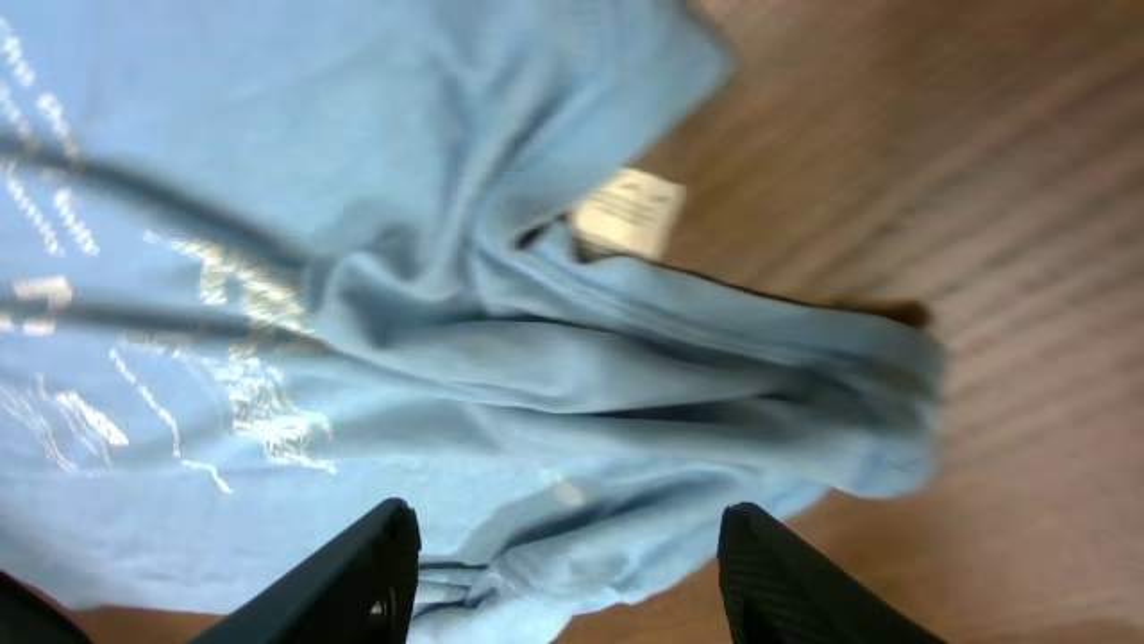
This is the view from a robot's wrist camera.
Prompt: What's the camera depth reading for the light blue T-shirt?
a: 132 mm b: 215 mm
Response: b

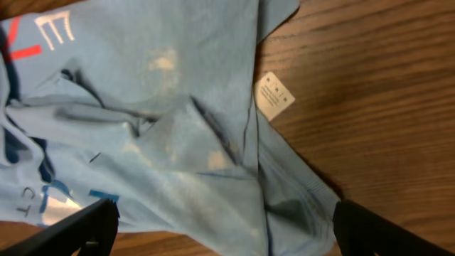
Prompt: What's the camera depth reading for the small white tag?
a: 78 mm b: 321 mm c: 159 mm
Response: c

